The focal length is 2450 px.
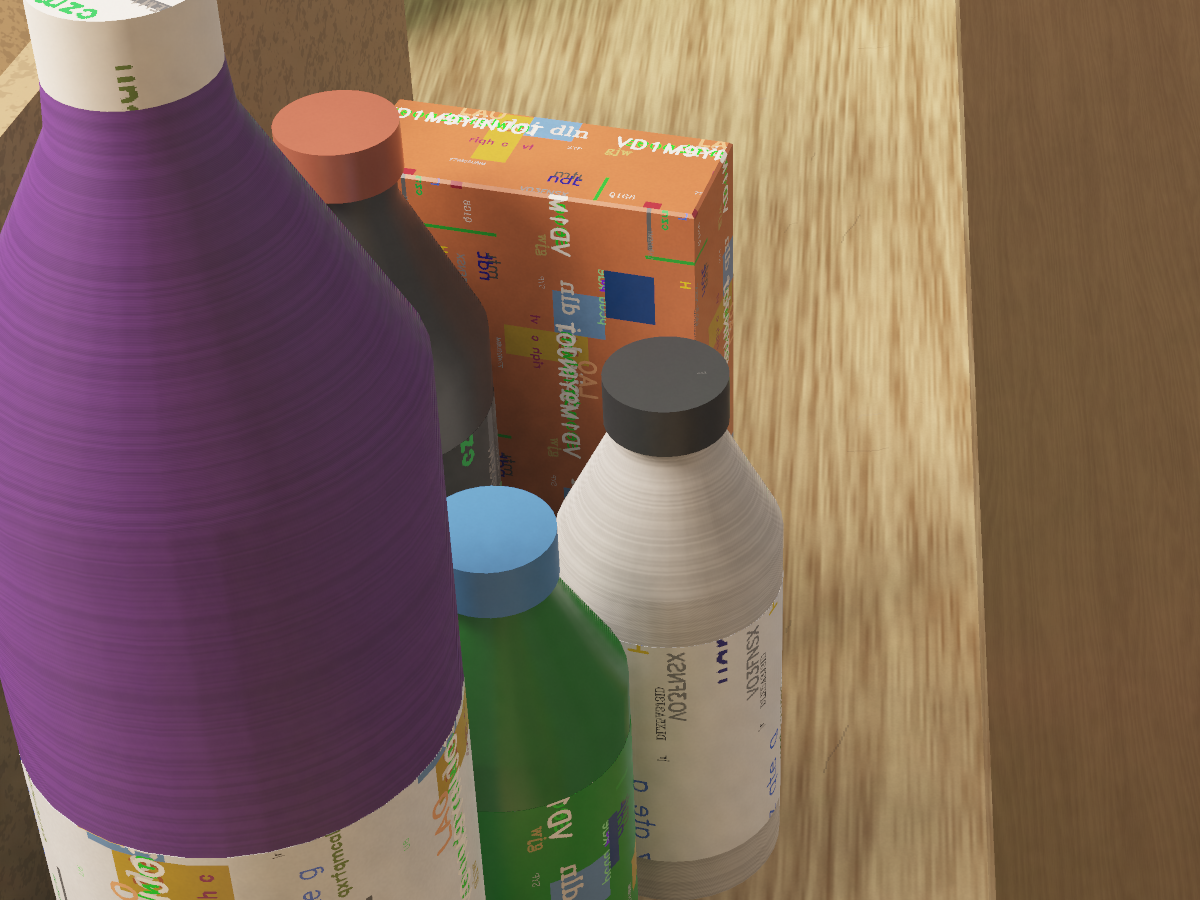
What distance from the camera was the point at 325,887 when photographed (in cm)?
45.9

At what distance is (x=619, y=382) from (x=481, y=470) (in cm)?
6.4

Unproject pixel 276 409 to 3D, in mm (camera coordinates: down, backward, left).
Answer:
(-7, -403, 53)

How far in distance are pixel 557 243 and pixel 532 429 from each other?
6.2 centimetres

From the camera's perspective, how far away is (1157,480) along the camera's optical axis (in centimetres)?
192.5

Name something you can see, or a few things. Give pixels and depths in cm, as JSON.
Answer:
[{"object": "bottle", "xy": [685, 612], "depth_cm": 58.0}]

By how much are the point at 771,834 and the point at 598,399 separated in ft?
0.408

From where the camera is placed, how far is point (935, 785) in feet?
2.202

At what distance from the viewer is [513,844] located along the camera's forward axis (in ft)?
1.829

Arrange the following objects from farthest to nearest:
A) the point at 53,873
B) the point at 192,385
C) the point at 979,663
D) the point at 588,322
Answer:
1. the point at 979,663
2. the point at 588,322
3. the point at 53,873
4. the point at 192,385

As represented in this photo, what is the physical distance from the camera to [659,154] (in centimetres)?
62.2

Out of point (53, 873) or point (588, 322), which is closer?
point (53, 873)

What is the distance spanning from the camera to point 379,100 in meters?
0.579

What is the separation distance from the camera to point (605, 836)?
1.874 ft

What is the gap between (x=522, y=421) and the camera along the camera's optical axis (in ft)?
2.155

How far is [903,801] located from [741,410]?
18.2 centimetres

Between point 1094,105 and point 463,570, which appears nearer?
point 463,570

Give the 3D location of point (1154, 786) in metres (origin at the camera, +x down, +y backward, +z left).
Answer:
(0.229, -1.667, -0.378)
